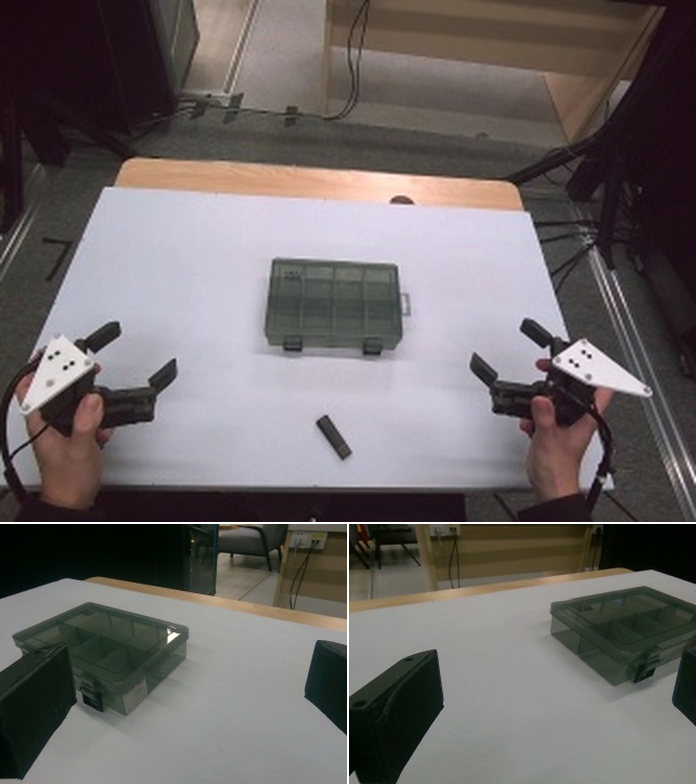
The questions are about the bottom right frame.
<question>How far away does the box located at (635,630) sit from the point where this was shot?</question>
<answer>28.0 centimeters.</answer>
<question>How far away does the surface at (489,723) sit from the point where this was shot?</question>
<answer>20.7 centimeters.</answer>
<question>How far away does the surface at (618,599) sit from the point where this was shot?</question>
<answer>36.1 centimeters.</answer>
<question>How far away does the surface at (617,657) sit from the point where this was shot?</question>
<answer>23.3 centimeters.</answer>
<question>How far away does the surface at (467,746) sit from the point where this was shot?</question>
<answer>18.8 centimeters.</answer>
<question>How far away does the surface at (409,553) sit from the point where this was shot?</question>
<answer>313.4 centimeters.</answer>
